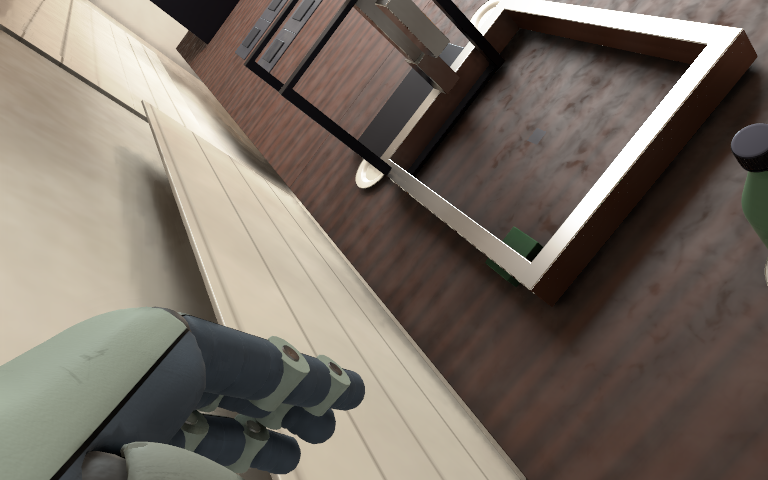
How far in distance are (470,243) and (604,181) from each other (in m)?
0.27

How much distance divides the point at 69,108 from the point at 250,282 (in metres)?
0.82

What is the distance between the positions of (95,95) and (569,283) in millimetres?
1282

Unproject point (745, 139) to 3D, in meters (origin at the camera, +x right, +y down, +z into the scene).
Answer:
(0.291, -0.081, 0.486)

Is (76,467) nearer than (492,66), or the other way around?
(76,467)

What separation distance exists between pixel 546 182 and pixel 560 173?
0.03 m

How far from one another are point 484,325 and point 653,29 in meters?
0.48

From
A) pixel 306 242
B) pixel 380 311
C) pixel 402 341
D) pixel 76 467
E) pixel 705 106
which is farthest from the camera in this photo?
pixel 306 242

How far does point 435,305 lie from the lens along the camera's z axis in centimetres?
97.3

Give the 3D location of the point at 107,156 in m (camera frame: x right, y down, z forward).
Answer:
(-0.518, -0.156, 1.130)

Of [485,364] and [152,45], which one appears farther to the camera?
[152,45]

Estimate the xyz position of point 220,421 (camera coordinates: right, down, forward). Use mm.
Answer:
(-45, 50, 166)

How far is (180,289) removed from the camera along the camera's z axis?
82.0cm

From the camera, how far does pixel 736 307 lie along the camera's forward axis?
648 mm

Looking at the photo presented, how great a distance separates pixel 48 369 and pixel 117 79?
2.02 m

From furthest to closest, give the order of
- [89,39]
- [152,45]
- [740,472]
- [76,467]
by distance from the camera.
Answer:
[152,45] > [89,39] > [740,472] > [76,467]

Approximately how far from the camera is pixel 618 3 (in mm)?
1011

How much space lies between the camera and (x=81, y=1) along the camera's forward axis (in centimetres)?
326.1

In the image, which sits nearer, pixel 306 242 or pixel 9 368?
pixel 9 368

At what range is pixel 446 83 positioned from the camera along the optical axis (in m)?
1.12

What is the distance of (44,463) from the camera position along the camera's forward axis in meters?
0.07

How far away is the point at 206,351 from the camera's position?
4.81 inches

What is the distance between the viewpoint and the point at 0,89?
1046 millimetres
